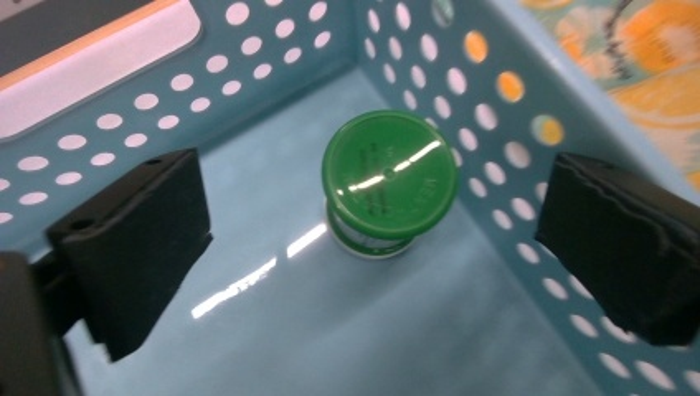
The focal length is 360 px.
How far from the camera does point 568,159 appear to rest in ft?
0.252

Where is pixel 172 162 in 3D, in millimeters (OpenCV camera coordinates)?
(-38, -8, 76)

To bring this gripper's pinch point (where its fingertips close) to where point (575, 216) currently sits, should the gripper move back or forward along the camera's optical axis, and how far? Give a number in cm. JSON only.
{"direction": "back", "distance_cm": 3.5}

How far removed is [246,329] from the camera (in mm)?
144

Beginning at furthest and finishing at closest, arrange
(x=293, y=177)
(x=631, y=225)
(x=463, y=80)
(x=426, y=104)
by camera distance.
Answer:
(x=293, y=177), (x=426, y=104), (x=463, y=80), (x=631, y=225)

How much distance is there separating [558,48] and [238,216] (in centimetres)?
12.9

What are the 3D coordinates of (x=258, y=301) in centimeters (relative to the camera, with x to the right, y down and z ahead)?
(-3.8, 4.2, 14.7)

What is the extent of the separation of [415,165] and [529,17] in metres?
0.046

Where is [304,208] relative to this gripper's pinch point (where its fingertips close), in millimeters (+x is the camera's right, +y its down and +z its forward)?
(-25, 9, 49)

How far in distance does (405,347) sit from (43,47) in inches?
9.68

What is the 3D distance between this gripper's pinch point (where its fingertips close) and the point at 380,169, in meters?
0.007

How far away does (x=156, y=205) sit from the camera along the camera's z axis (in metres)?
0.069

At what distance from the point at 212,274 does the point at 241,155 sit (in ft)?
0.177

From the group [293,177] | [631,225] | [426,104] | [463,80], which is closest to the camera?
[631,225]

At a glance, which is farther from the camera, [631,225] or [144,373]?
[144,373]

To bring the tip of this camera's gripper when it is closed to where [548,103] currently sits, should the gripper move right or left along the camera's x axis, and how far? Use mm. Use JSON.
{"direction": "right", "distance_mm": 44}

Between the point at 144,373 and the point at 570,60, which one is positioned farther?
the point at 144,373

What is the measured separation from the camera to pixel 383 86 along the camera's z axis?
0.534 feet

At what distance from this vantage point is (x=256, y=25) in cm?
13.1

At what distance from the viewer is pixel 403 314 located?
0.476ft

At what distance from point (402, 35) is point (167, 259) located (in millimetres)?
106

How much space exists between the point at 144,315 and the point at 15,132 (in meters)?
0.094

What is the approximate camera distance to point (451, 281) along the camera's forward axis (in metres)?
0.148

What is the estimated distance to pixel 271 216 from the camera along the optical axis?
0.156 meters

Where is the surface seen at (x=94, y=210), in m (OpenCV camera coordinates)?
(-0.044, 0.002, 0.062)

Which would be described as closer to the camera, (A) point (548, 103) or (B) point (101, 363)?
(A) point (548, 103)

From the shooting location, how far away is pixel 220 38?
0.128 meters
